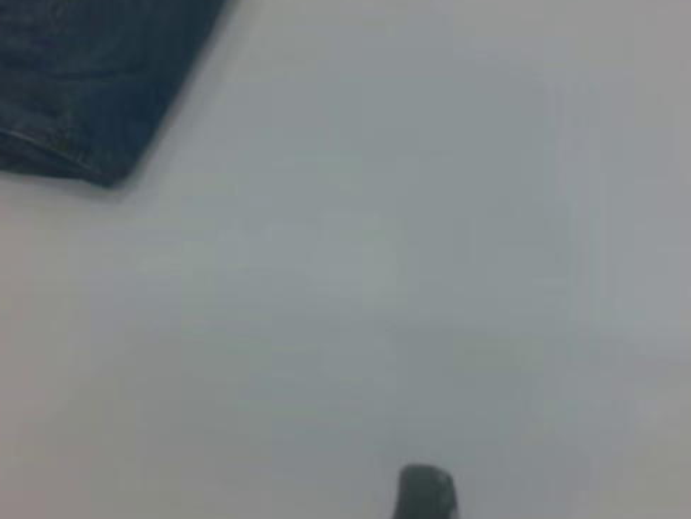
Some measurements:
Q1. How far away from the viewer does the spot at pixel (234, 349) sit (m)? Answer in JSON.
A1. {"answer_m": 0.457}

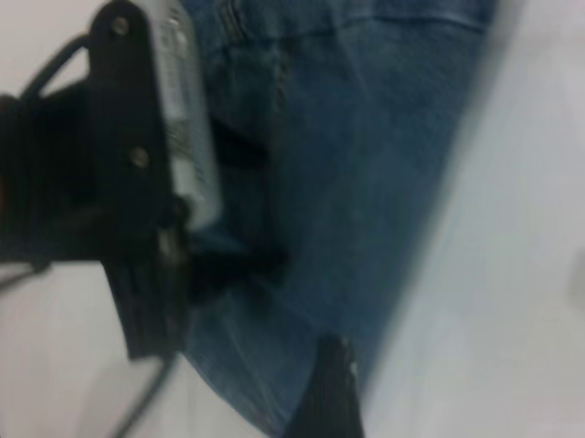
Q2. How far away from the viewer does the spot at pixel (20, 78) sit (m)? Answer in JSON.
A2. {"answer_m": 0.557}

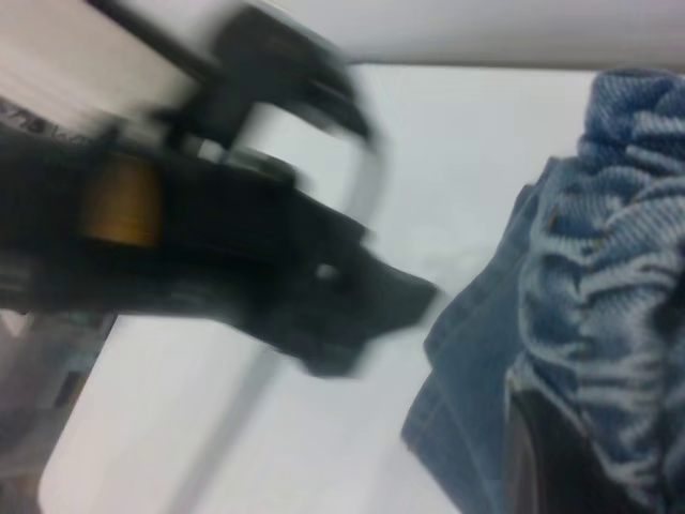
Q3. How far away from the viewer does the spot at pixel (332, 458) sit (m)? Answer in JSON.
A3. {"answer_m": 0.462}

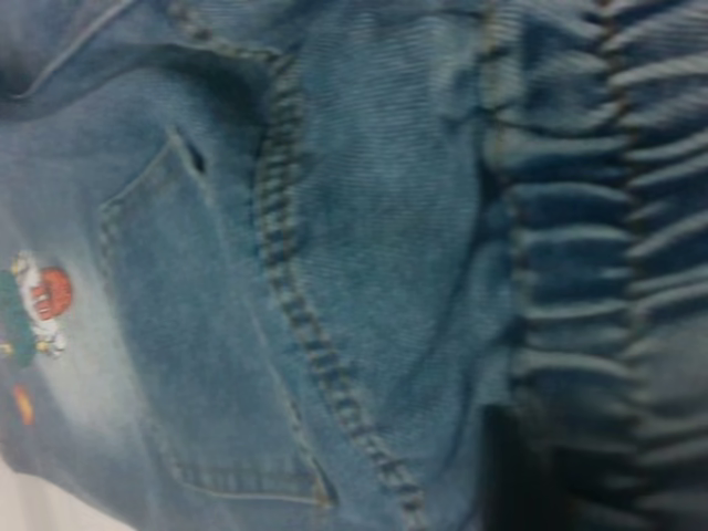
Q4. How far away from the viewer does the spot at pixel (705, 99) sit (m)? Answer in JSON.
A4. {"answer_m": 0.110}

